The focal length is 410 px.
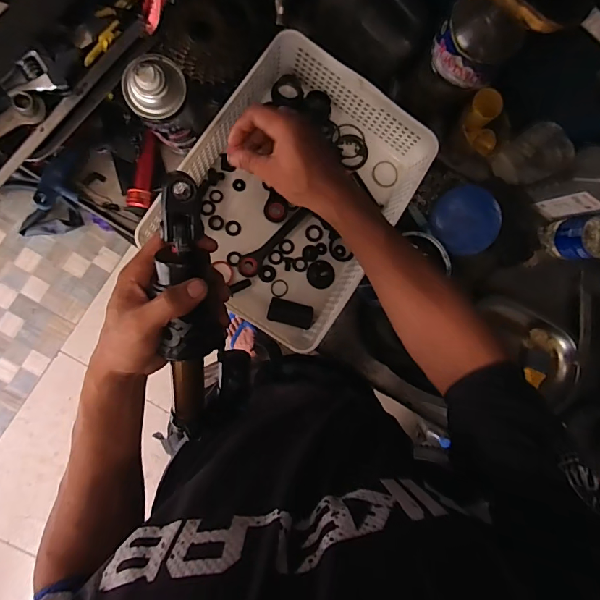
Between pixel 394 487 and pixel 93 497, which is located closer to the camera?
pixel 394 487

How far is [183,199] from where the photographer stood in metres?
0.325

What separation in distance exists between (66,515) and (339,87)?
55.8cm

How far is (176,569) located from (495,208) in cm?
57.1

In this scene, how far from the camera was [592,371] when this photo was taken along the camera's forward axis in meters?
0.650

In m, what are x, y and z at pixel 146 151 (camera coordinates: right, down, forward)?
(-0.202, -0.196, 0.540)

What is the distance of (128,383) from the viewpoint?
1.207 feet

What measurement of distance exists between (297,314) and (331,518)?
314mm

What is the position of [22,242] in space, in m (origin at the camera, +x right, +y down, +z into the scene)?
(-0.892, -0.185, 1.330)

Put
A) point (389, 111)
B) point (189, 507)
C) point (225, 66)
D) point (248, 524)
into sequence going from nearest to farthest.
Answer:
1. point (248, 524)
2. point (189, 507)
3. point (225, 66)
4. point (389, 111)

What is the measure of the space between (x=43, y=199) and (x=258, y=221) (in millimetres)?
271

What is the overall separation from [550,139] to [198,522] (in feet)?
2.063

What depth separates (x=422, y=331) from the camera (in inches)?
15.95

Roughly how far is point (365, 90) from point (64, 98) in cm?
35.5

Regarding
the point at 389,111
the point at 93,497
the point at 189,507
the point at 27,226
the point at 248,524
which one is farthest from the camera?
the point at 27,226

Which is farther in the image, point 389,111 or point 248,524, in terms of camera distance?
point 389,111

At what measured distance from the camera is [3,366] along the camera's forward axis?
134.9 cm

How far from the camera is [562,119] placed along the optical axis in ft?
1.743

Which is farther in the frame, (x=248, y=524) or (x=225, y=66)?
(x=225, y=66)

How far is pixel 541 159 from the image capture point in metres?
0.586

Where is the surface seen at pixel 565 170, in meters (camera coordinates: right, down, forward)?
(0.354, -0.173, 0.536)

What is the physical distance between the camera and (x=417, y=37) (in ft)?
1.454

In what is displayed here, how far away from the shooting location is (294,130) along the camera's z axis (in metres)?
0.394
